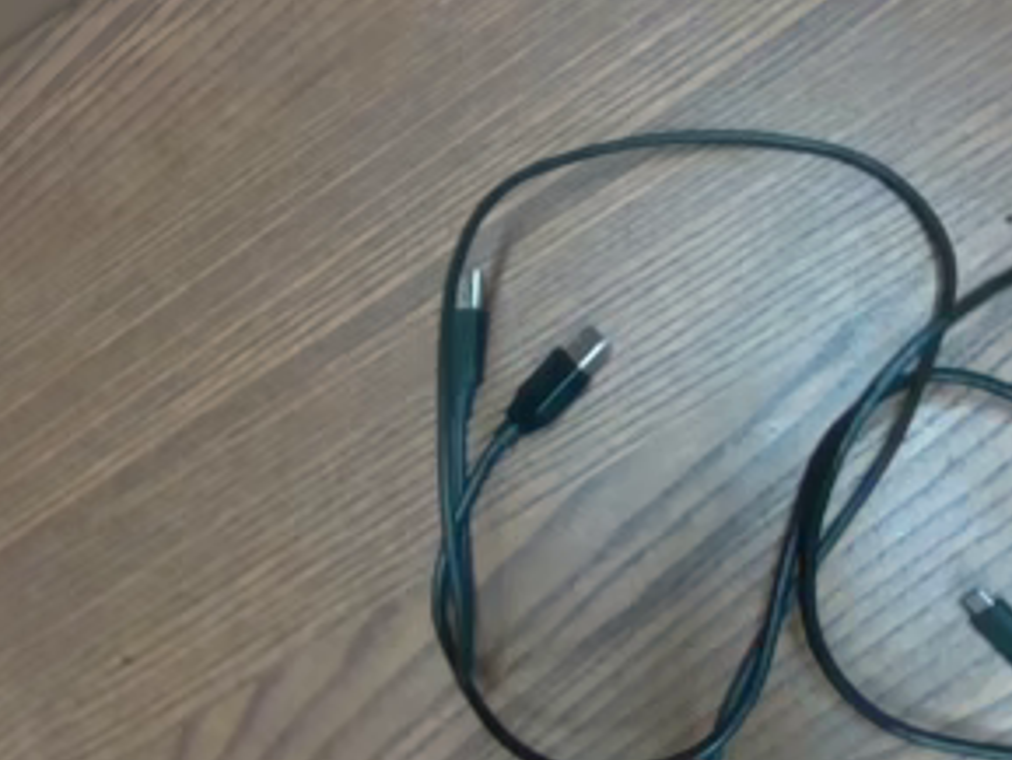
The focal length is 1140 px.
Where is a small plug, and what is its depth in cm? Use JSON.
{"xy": [572, 365], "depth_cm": 37.5}
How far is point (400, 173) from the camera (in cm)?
39.6
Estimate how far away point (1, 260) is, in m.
0.417
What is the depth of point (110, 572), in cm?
40.2
